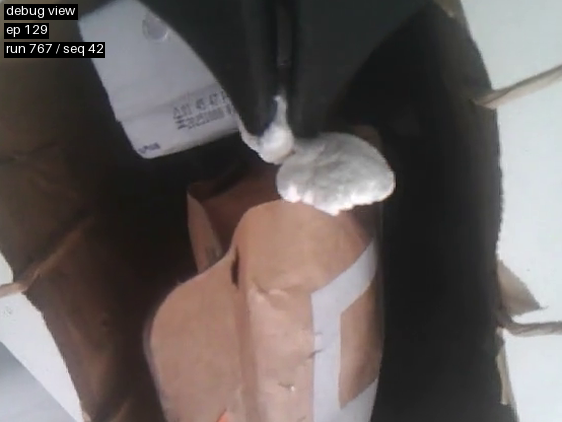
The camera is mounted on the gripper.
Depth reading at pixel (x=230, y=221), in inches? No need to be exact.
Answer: Depth: 5 in.
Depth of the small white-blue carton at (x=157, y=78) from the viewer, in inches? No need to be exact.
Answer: Estimated at 6 in.
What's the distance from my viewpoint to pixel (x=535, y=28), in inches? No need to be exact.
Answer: Maybe 14 in.
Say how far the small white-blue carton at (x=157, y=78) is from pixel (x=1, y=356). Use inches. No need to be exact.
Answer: That's roughly 20 in.
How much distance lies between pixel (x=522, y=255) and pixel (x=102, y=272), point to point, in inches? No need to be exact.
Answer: My estimate is 13 in.
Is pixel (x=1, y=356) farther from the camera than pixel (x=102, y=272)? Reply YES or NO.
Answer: YES.
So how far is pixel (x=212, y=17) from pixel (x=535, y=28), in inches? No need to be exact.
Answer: It comes to 14 in.
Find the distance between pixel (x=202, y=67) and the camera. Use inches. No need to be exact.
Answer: It's about 5 in away.
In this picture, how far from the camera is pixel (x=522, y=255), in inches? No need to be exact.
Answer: I'd estimate 16 in.
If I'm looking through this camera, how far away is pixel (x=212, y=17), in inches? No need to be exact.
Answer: The depth is 3 in.
